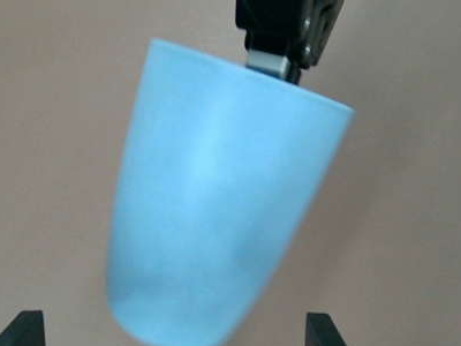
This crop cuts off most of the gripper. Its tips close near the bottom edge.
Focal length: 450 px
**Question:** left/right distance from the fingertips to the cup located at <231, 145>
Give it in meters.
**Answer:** right: 0.022 m

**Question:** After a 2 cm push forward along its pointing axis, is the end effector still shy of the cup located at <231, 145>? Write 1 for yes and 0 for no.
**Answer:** 1

